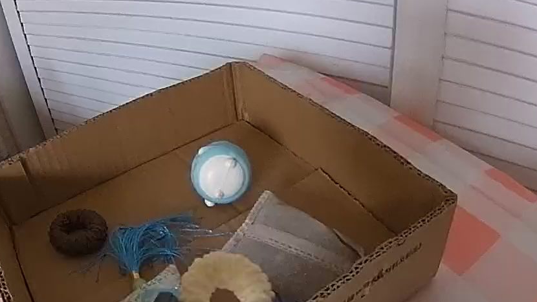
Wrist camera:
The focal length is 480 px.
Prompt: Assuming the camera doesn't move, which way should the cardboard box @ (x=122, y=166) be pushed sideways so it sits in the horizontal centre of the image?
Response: right

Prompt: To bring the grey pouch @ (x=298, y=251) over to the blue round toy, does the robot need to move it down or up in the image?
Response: up

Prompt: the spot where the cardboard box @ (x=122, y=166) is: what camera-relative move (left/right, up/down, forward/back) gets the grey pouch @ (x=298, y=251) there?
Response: left by 13.9 centimeters, up by 6.1 centimeters, forward by 11.4 centimeters

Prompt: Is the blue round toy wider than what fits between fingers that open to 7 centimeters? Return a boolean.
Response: false

